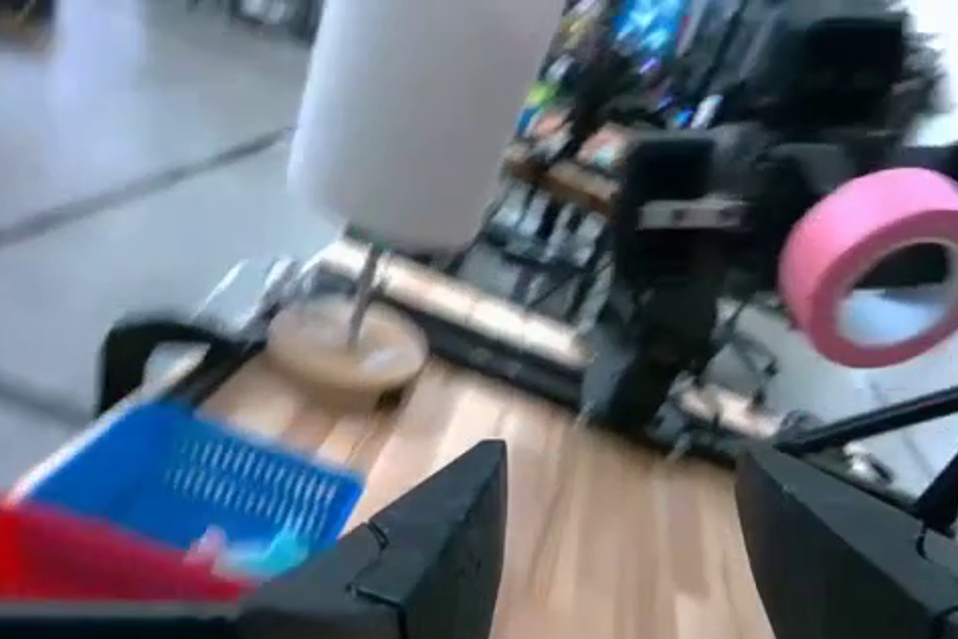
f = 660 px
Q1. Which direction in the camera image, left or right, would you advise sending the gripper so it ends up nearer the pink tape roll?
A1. right

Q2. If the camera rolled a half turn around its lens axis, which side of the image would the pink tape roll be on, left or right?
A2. left

